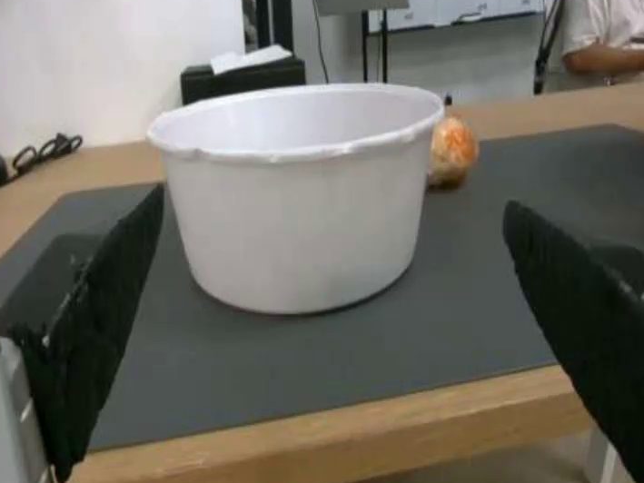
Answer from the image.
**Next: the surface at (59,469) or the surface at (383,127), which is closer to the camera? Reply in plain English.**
Looks like the surface at (59,469).

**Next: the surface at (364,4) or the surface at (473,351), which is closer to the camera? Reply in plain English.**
Looks like the surface at (473,351).

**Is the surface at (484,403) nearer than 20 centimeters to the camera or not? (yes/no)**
No.

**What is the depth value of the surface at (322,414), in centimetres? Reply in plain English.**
Roughly 24.3 centimeters from the viewpoint.

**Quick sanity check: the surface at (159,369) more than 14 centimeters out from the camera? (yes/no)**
Yes.

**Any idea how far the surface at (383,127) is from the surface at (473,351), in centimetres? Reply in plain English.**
Around 18.5 centimeters.

